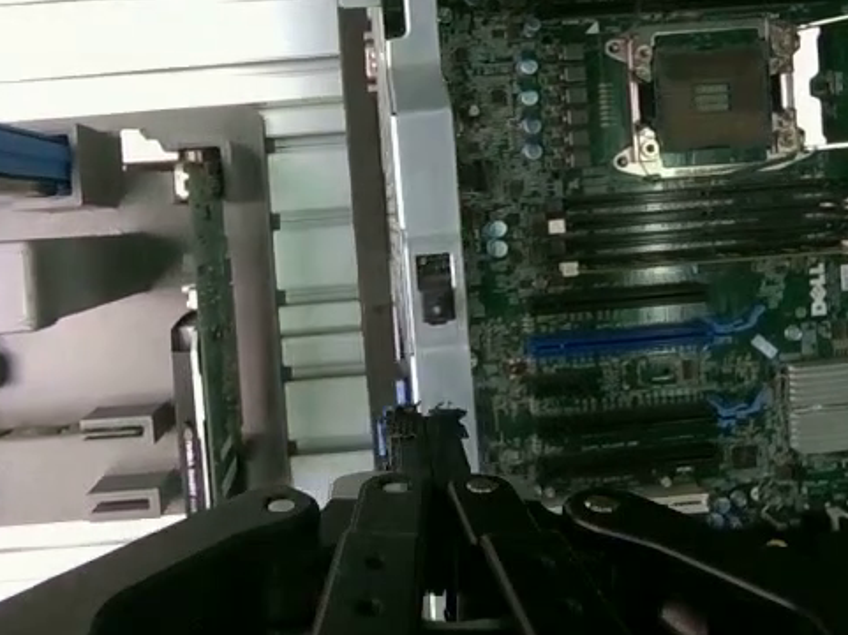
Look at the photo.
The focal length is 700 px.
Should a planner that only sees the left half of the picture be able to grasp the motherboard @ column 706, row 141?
no

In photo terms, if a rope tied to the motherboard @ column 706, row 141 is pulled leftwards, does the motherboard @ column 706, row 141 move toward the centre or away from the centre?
toward the centre

